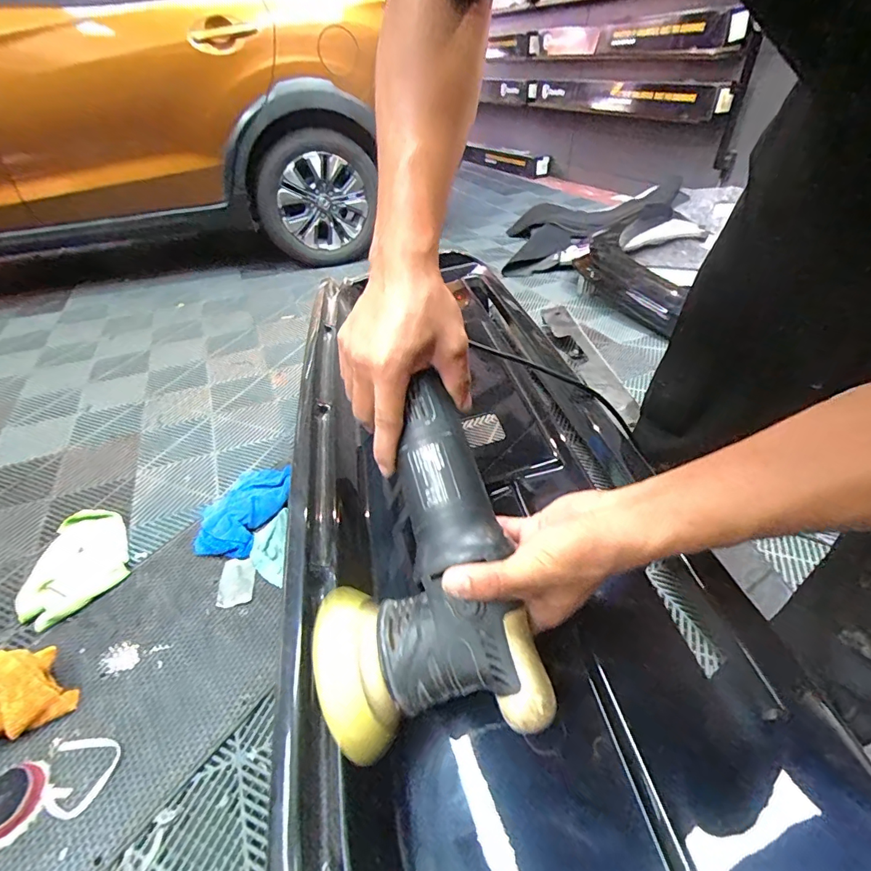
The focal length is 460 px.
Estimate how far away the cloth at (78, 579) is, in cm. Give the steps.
Endpoints: (14, 604), (126, 529)
Real span ~ 28.9 cm
Apparent span = sqrt((126 - 14)**2 + (604 - 529)**2) = 135 px
Distance from the camera = focal length * real span / apparent span = 460 * 28.9 / 135 = 98.5 cm
